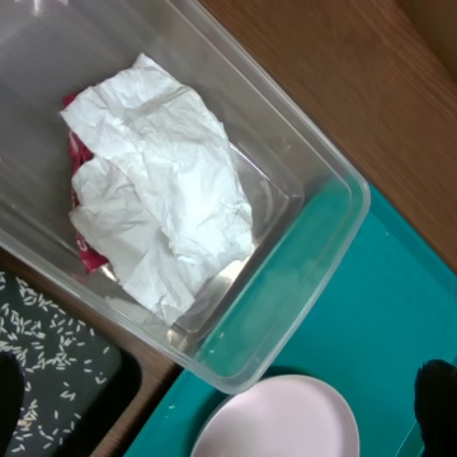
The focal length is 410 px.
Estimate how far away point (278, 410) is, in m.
0.408
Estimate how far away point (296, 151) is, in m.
0.349
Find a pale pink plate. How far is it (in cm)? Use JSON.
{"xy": [286, 419], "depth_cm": 41.2}
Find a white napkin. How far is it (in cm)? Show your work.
Location: (161, 215)
Edge pixels: (82, 93), (221, 268)
Apparent size = sqrt((221 - 82)^2 + (268 - 93)^2) = 223 px
Physical size ≈ 17.6 cm
Depth = focal length * physical size / apparent size = 410 * 17.6 / 223 = 32.4 cm
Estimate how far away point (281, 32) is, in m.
0.393
